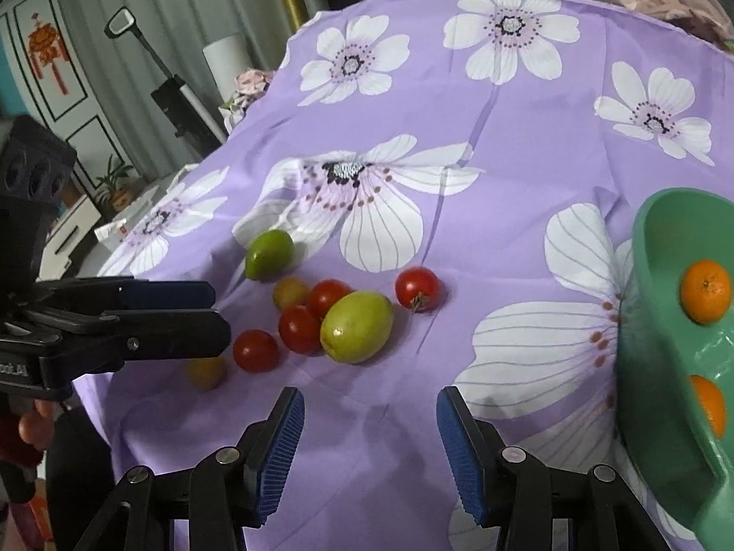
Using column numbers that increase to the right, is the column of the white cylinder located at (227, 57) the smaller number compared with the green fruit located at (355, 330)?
Yes.

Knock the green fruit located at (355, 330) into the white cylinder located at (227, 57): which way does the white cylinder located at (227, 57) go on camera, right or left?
Left.

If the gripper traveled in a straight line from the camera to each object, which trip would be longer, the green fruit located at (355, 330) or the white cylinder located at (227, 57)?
The white cylinder.

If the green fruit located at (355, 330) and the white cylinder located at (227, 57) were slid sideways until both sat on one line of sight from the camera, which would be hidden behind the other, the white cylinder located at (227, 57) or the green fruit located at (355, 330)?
The white cylinder.

